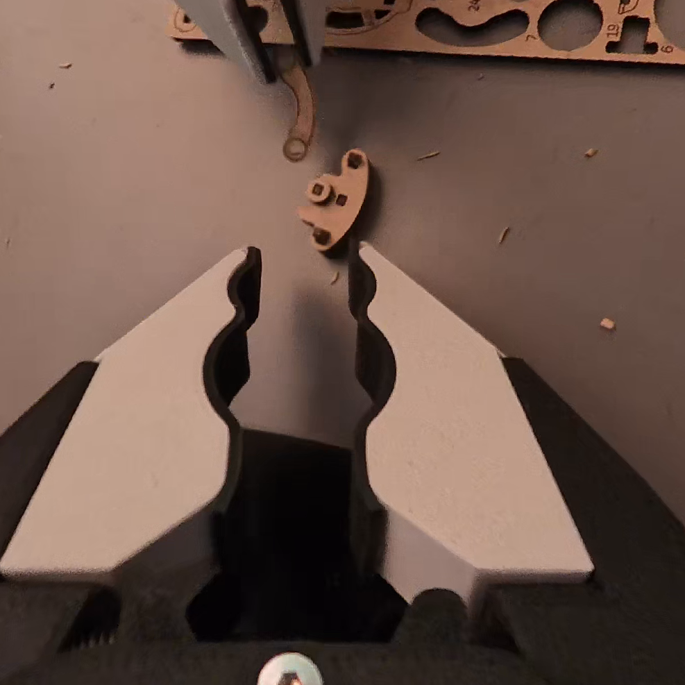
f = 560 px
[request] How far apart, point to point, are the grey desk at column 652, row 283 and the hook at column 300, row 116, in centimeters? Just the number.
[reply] 11.0
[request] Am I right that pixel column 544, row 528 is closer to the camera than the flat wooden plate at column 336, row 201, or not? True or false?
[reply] true
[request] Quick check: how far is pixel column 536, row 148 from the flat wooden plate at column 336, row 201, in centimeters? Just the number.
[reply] 5.8
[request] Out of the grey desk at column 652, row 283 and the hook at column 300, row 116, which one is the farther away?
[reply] hook
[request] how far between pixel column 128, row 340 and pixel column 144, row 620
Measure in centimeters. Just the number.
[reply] 5.1
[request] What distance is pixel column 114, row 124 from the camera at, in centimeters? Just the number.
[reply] 19.1
